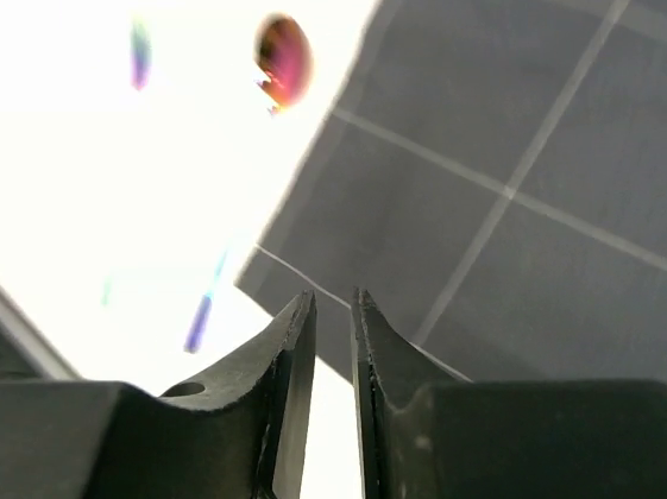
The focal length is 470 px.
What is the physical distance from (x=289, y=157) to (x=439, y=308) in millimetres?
121

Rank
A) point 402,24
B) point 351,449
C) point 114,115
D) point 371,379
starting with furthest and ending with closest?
point 114,115
point 351,449
point 402,24
point 371,379

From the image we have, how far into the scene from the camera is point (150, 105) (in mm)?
322

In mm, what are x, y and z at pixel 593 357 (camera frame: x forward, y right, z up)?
(202, 115, -47)

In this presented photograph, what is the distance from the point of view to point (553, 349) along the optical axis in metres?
0.210

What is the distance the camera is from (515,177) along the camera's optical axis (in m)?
0.218

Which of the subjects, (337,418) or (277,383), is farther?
(337,418)

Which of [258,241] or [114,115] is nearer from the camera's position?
[258,241]

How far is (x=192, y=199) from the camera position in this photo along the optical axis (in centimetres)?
30.5

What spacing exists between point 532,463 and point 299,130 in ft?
0.840

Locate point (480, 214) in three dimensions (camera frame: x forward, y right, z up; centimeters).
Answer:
(22.4, 7.1, 1.7)

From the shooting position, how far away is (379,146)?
244 millimetres

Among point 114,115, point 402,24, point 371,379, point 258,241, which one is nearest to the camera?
point 371,379

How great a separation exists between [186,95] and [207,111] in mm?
22

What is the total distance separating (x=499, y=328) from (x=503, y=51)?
0.131m

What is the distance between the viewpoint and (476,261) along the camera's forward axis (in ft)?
0.739

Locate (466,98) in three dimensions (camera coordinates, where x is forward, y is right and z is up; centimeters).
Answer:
(22.5, 6.5, 7.4)

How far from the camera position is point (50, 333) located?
1.188 ft

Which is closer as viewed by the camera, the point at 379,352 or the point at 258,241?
the point at 379,352

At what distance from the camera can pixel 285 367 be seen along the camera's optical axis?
9.1cm

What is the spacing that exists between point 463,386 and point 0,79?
0.489m

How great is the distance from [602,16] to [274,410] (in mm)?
216

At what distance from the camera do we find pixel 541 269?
0.697ft
